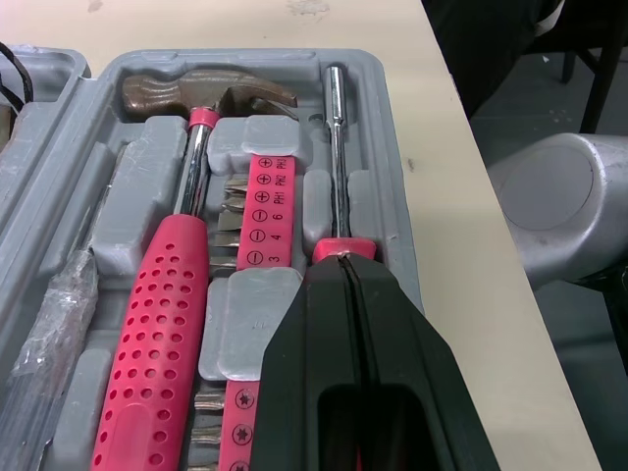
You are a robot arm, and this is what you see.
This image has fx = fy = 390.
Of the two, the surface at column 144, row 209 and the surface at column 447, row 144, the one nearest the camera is the surface at column 144, row 209.
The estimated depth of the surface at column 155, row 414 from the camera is 3 inches.
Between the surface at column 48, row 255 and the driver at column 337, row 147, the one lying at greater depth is the driver at column 337, row 147.
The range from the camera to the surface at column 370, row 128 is 5 inches.
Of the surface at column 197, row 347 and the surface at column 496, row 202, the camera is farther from the surface at column 496, row 202.
